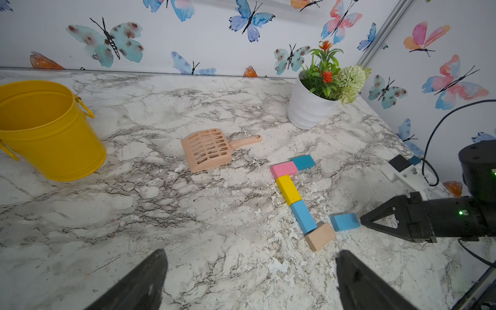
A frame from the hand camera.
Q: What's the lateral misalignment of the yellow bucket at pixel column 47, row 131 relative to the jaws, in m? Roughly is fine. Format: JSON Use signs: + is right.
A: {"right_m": -0.27}
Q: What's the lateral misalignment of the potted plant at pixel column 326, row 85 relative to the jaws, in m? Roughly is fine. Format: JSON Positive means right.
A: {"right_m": 0.18}
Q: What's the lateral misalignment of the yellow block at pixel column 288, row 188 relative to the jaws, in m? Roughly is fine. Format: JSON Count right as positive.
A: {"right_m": 0.08}
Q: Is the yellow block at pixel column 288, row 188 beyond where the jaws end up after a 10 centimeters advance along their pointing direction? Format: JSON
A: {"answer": true}
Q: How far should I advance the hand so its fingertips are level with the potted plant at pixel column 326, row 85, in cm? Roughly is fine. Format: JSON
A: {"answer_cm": 38}
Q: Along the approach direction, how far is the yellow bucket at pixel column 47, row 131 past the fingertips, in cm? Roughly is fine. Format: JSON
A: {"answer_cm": 16}
